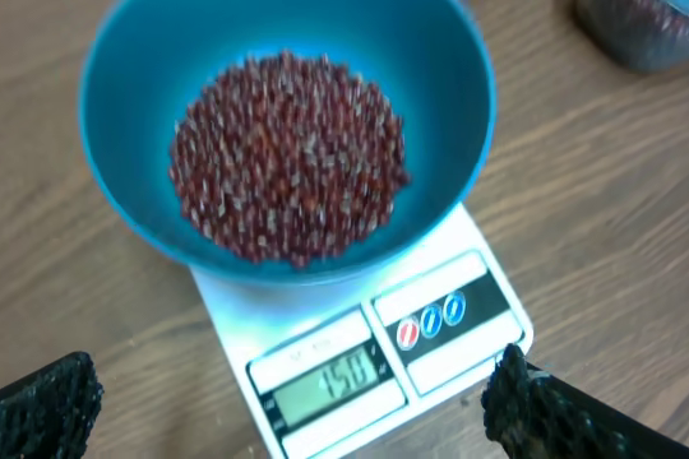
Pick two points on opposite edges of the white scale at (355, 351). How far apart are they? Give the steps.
Physical size ~ 15.4 cm
Edges: (235, 377), (500, 268)
Size in pixels = sqrt((500 - 235)**2 + (377 - 268)**2) = 287 px
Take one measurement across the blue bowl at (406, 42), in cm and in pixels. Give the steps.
Physical size ~ 15.5 cm
Edges: (83, 142), (490, 142)
Size in pixels = 490 - 83 = 407 px
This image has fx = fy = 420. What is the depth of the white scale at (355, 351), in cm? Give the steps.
Distance from the camera = focal length * physical size / size in pixels = 420 * 15.4 / 287 = 22.5 cm
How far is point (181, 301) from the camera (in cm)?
24.3
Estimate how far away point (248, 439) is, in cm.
22.0
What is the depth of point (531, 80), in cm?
28.7
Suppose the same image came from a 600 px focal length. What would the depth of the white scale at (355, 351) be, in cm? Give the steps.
Distance from the camera = focal length * physical size / size in pixels = 600 * 15.4 / 287 = 32.2 cm
